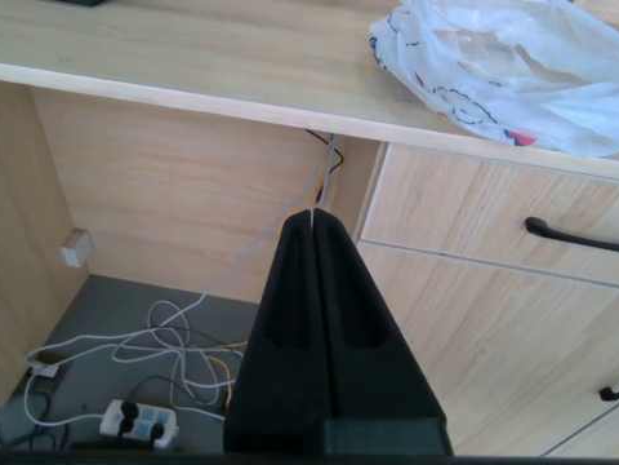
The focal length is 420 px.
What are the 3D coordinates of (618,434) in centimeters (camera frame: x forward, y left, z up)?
(71.1, -48.9, -32.1)

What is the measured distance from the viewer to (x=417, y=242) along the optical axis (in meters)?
0.483

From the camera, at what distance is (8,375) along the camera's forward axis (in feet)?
3.340

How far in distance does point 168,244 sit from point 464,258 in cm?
91.9

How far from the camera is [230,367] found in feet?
3.863

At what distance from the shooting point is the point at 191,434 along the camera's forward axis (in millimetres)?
1049

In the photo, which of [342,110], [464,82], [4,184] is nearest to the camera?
[464,82]

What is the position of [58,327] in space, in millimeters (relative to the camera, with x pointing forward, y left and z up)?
(1184, 726, -274)

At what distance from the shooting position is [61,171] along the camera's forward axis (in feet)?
3.482

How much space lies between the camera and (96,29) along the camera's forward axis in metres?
0.470

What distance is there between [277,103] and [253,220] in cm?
73.5

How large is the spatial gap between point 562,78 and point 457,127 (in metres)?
0.185

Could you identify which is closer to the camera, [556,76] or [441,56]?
[441,56]

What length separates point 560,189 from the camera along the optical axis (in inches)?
16.66

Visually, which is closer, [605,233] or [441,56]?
[441,56]

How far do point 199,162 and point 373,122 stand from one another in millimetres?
696

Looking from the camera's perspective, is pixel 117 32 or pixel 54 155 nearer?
pixel 117 32

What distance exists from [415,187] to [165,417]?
3.007ft

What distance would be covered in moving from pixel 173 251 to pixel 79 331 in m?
0.353

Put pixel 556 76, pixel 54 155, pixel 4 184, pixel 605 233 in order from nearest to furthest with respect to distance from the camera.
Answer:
pixel 605 233 < pixel 556 76 < pixel 4 184 < pixel 54 155

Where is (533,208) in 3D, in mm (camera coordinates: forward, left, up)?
(441, -220, 23)

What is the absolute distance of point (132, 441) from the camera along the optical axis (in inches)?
38.79

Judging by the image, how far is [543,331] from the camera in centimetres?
56.4
